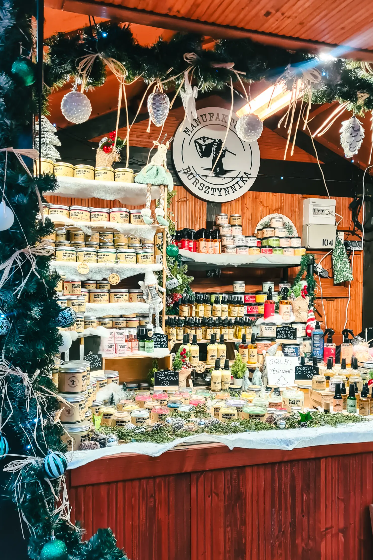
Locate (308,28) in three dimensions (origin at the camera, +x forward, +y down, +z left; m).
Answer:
(1.66, -1.00, -0.49)

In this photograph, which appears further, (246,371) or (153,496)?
(246,371)

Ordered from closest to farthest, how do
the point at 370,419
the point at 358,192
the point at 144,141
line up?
the point at 370,419, the point at 144,141, the point at 358,192

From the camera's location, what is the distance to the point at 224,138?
511 cm

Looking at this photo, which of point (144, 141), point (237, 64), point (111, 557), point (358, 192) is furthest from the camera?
point (358, 192)

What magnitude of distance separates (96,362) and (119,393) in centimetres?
41

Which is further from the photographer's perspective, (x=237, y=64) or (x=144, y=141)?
(x=144, y=141)

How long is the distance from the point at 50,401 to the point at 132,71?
1.35m

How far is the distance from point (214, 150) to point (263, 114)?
910 mm

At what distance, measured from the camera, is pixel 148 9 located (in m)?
1.53

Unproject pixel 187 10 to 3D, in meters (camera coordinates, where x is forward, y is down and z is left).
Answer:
(1.54, -0.99, 0.00)

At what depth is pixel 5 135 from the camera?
1360 mm

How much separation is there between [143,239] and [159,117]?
163 cm

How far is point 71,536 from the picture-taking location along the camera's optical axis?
1.36 metres

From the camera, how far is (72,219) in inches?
128

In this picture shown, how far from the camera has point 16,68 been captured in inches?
52.0

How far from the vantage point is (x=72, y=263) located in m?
3.14

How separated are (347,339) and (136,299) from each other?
1.74 metres

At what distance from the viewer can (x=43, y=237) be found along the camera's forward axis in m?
1.46

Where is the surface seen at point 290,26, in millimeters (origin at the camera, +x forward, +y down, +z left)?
(1647, -1006, -412)

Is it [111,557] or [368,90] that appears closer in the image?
[111,557]

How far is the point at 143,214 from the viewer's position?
322cm

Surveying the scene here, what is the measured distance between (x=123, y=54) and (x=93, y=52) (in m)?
0.12
